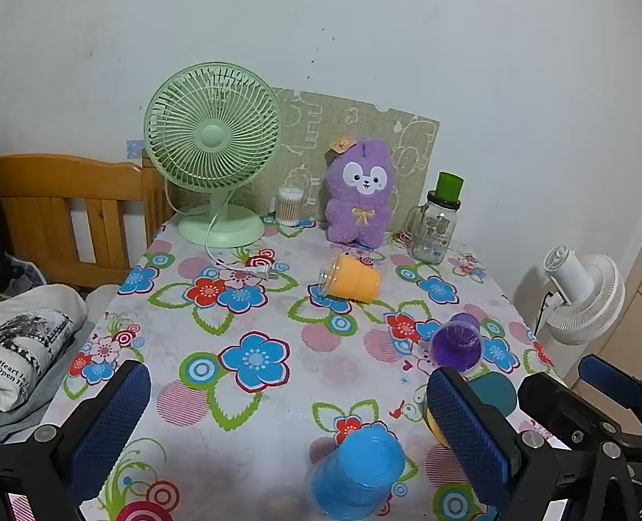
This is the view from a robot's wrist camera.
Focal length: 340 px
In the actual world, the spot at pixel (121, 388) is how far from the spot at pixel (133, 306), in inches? 15.2 inches
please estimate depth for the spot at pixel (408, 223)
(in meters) 0.787 meters
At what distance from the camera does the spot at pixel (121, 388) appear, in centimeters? 8.1 centimeters
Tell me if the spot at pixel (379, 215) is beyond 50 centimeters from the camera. yep
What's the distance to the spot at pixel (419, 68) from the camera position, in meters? 0.608 meters
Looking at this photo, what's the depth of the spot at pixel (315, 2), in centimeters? 52.0 centimeters
